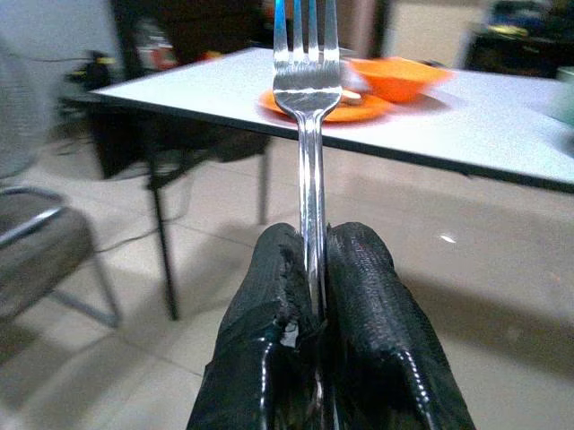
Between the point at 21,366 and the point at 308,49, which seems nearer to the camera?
the point at 308,49

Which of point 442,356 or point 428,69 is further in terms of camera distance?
point 428,69

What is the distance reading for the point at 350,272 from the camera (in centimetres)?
7.1

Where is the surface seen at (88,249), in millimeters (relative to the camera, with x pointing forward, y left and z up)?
(864, 470, -91)

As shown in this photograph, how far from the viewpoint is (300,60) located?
0.127 m

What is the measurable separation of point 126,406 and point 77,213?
46.1cm

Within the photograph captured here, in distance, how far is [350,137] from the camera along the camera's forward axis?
49.6 centimetres

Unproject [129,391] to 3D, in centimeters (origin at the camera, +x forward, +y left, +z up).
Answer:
(86.5, 37.2, -43.0)

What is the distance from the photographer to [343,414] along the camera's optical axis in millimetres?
67

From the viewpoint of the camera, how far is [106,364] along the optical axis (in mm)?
918

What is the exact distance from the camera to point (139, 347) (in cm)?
95.1

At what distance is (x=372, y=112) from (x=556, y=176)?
25.9 centimetres

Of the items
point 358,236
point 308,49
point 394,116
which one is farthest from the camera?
point 394,116

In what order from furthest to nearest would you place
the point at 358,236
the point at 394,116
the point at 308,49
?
the point at 394,116
the point at 308,49
the point at 358,236

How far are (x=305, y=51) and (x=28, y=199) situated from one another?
0.938 metres

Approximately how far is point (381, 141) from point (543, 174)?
189mm

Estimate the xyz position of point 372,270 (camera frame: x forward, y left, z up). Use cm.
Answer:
(6.9, -1.6, -1.1)

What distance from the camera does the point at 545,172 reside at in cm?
41.3

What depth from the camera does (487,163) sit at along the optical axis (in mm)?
433

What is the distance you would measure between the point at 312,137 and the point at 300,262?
0.174 feet

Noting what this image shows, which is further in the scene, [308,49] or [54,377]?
[54,377]

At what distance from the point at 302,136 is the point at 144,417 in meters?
0.917

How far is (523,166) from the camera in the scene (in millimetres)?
427
